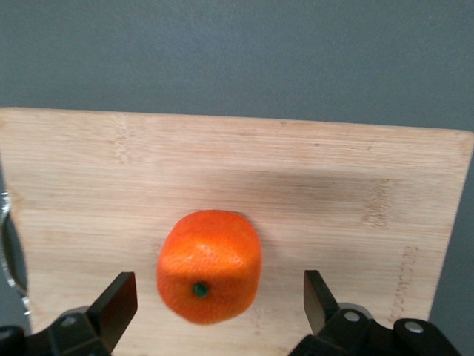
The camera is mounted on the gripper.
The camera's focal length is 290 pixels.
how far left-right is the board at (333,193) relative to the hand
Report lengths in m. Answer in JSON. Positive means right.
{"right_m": 0.077}
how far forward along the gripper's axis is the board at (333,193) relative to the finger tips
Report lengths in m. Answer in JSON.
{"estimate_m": 0.042}
